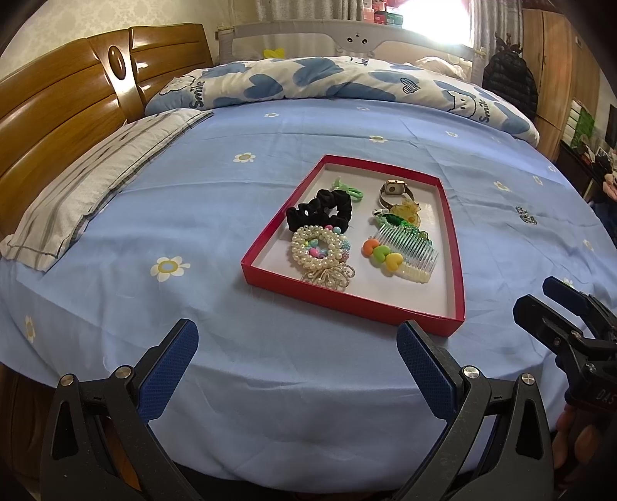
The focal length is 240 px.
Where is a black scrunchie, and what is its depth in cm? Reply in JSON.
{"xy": [320, 210], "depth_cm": 25.9}
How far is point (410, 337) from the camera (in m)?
0.090
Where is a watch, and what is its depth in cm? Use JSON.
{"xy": [393, 191], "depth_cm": 34.1}
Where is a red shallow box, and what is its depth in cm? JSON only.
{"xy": [349, 301], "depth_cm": 18.9}
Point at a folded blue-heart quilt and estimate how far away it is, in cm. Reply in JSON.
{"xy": [347, 85], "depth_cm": 73.6}
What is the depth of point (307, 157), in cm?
44.0
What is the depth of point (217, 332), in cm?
19.1
